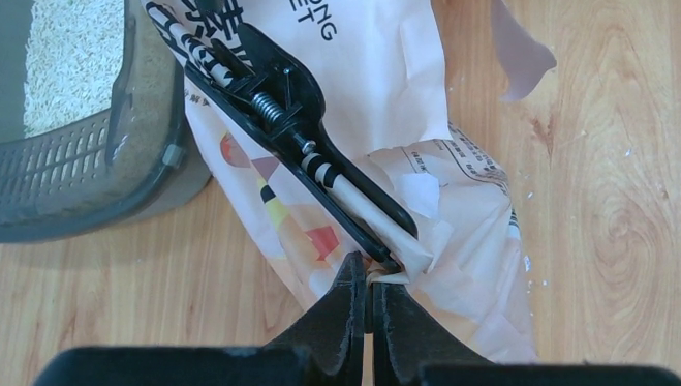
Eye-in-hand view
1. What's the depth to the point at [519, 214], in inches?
Depth: 9.6 inches.
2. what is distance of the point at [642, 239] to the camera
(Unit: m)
About 0.216 metres.
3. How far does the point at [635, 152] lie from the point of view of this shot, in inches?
It's roughly 8.9 inches from the lens.
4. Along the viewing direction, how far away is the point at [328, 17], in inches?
7.1 inches or so.
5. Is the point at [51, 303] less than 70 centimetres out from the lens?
yes
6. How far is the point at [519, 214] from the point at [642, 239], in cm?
Estimated: 6.2 centimetres.
